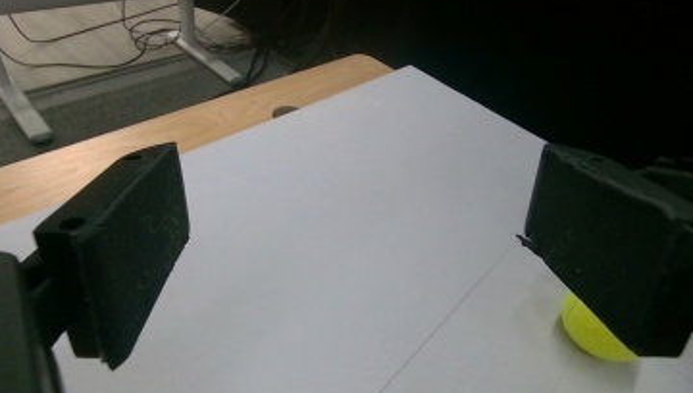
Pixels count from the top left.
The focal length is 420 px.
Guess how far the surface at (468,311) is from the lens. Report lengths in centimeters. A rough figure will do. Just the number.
36
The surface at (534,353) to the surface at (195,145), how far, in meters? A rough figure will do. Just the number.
0.40
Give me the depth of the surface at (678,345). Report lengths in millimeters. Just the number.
73
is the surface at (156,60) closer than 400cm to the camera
yes
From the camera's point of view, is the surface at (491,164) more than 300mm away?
yes
